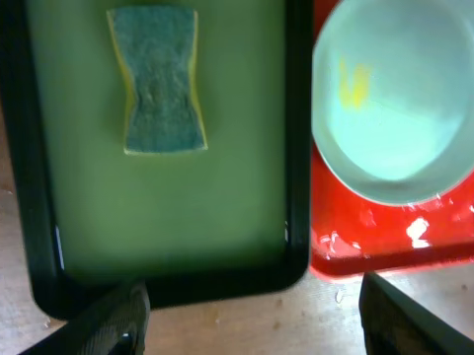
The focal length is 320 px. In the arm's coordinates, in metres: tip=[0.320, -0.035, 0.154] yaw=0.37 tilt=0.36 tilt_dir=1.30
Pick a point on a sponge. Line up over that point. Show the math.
Sponge: at (156, 94)
Where the gripper would land: (209, 187)
Offset right in the image ≈ -0.036 m
Offset up in the image ≈ 0.068 m
Image right, in the arm's axes = (cos(yaw), sin(yaw)) = (cos(0.37), sin(0.37)) = (0.932, 0.362)
Image up, in the arm's axes = (-sin(yaw), cos(yaw)) = (-0.362, 0.932)
Move = offset right × image right + offset up × image up = -0.036 × (0.932, 0.362) + 0.068 × (-0.362, 0.932) = (-0.058, 0.050) m
Target = tip + move = (0.320, -0.035) + (-0.058, 0.050) = (0.262, 0.015) m
Distance to move = √((-0.058)² + 0.050²) = 0.077 m
Lined up to begin with (within 0.02 m)? 0.077 ≥ 0.02, so no
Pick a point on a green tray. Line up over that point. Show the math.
Green tray: at (167, 217)
Where the gripper would land: (209, 187)
Offset right in the image ≈ -0.033 m
Offset up in the image ≈ -0.022 m
Image right, in the arm's axes = (cos(yaw), sin(yaw)) = (cos(0.37), sin(0.37)) = (0.932, 0.362)
Image up, in the arm's axes = (-sin(yaw), cos(yaw)) = (-0.362, 0.932)
Move = offset right × image right + offset up × image up = -0.033 × (0.932, 0.362) + (-0.022) × (-0.362, 0.932) = (-0.023, -0.032) m
Target = tip + move = (0.320, -0.035) + (-0.023, -0.032) = (0.297, -0.067) m
Distance to move = √((-0.023)² + (-0.032)²) = 0.039 m
Lined up to begin with (within 0.02 m)? 0.039 ≥ 0.02, so no
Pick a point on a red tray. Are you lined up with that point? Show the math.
Red tray: at (404, 246)
Where the gripper would land: (209, 187)
Offset right in the image ≈ 0.185 m
Offset up in the image ≈ -0.064 m
Image right, in the arm's axes = (cos(yaw), sin(yaw)) = (cos(0.37), sin(0.37)) = (0.932, 0.362)
Image up, in the arm's axes = (-sin(yaw), cos(yaw)) = (-0.362, 0.932)
Move = offset right × image right + offset up × image up = 0.185 × (0.932, 0.362) + (-0.064) × (-0.362, 0.932) = (0.196, 0.007) m
Target = tip + move = (0.320, -0.035) + (0.196, 0.007) = (0.516, -0.028) m
Distance to move = √(0.196² + 0.007²) = 0.196 m
Lined up (within 0.02 m)? 0.196 ≥ 0.02, so no
